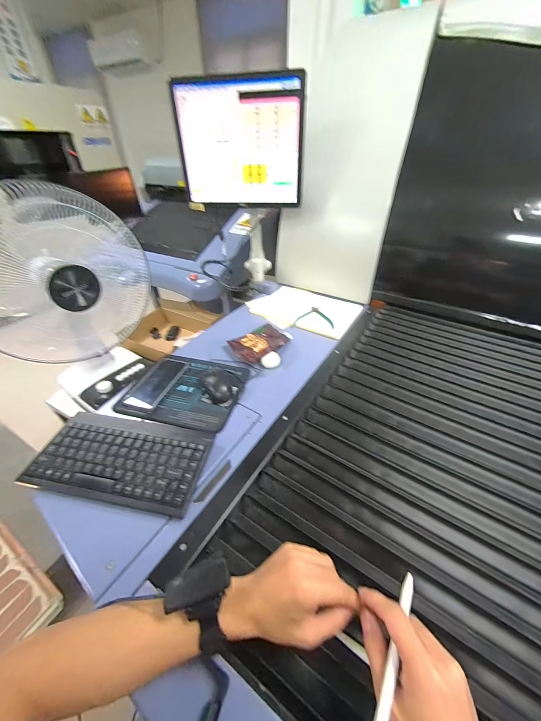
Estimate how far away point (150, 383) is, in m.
0.641
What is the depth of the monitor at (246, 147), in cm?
80.2
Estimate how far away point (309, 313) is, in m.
0.881
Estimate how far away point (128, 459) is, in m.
0.463
